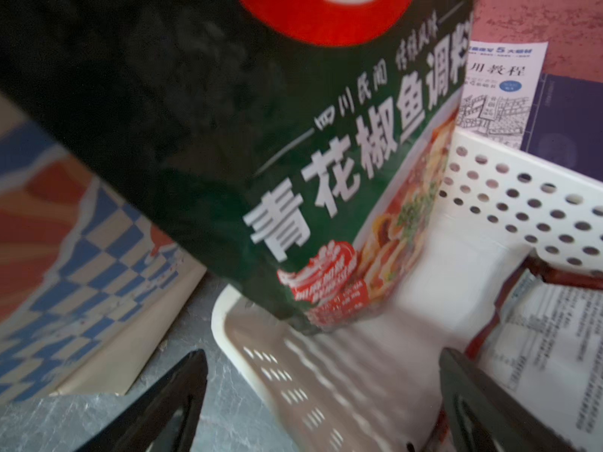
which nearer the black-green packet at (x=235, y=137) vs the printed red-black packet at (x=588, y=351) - The black-green packet
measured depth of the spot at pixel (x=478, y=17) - 13.0 inches
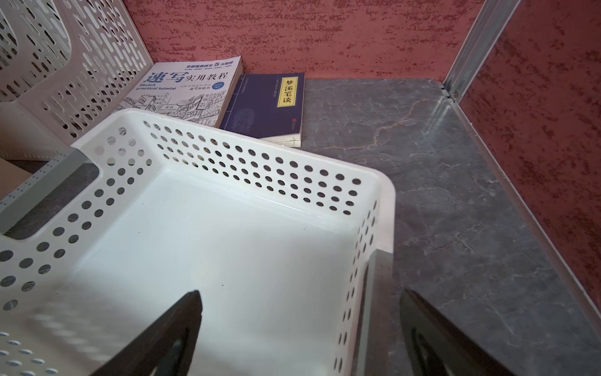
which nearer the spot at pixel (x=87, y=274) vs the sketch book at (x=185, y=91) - The spot at pixel (x=87, y=274)
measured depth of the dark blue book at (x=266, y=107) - 14.0 inches
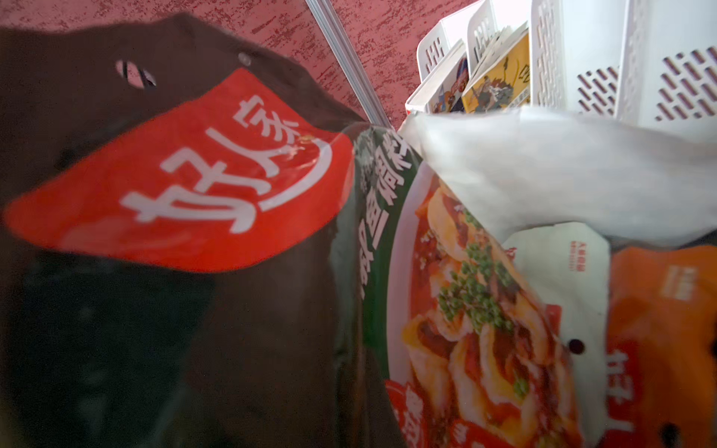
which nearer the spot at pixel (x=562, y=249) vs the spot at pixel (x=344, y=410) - The spot at pixel (x=344, y=410)
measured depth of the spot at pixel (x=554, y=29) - 12.8 inches
